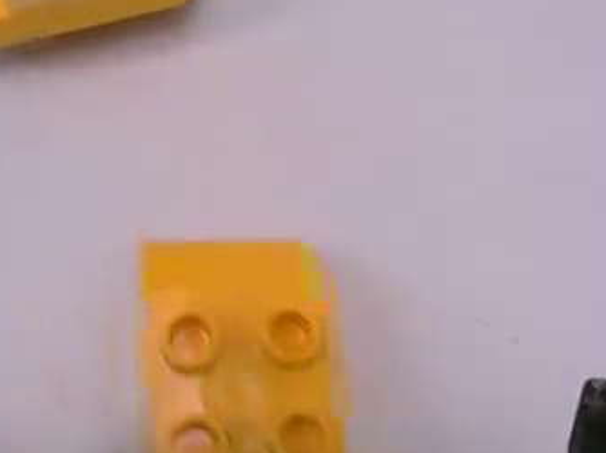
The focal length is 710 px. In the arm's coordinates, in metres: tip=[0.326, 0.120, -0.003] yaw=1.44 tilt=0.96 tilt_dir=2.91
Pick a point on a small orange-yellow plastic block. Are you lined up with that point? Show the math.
Small orange-yellow plastic block: pixel (244, 419)
Spot straight below the gripper: (243, 432)
Offset right in the image ~ 0.000 m
Offset up in the image ~ 0.002 m
Image right, in the arm's axes = (cos(yaw), sin(yaw)) = (cos(1.44), sin(1.44)) = (0.130, 0.991)
Image up, in the arm's axes = (-sin(yaw), cos(yaw)) = (-0.991, 0.130)
Move = offset right * image right + offset up * image up = 0.000 * (0.130, 0.991) + 0.002 * (-0.991, 0.130) = (-0.002, 0.000) m
Goal = tip + move = (0.326, 0.120) + (-0.002, 0.000) = (0.324, 0.120) m
Distance to move = sqrt((-0.002)**2 + 0.000**2) = 0.002 m
Lined up (within 0.02 m)? 0.002 < 0.02, so yes
